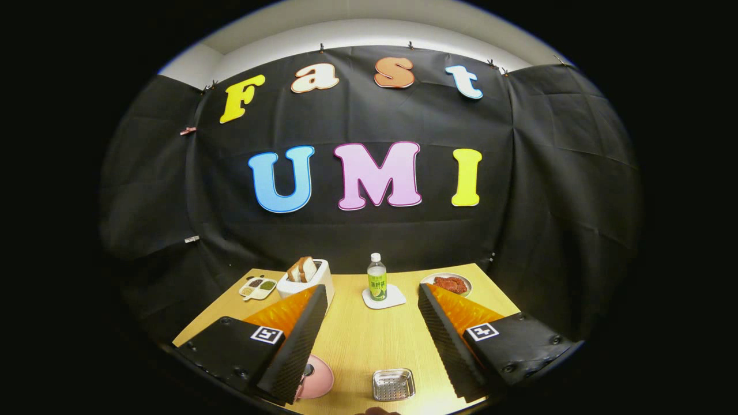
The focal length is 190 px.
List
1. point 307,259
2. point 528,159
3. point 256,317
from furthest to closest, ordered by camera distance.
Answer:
point 528,159 → point 307,259 → point 256,317

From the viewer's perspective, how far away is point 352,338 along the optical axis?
42.6 centimetres

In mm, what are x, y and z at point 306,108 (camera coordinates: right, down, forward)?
(-299, -548, 674)

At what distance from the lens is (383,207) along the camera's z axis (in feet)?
2.665

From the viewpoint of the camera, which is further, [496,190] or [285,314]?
[496,190]

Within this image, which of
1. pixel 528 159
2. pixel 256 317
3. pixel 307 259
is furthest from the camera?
pixel 528 159

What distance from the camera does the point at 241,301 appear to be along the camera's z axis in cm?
55.3

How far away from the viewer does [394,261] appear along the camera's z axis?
884 mm

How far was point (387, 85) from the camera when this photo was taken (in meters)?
0.672

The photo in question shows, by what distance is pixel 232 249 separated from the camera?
0.861 meters

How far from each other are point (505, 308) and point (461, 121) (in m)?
0.903

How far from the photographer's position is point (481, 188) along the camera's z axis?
2.637 feet

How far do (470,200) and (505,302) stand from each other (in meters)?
0.552

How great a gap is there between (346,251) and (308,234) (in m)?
0.200

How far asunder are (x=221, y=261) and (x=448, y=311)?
129.2cm

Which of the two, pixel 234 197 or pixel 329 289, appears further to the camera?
pixel 234 197

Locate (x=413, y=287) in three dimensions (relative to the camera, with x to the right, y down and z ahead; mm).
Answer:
(154, 324, 681)

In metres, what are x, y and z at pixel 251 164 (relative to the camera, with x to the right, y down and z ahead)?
(-0.580, -0.276, 0.729)

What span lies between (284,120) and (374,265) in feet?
2.602

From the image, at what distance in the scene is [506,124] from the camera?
2.343ft

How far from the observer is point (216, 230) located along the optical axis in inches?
32.22

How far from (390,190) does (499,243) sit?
2.307 feet
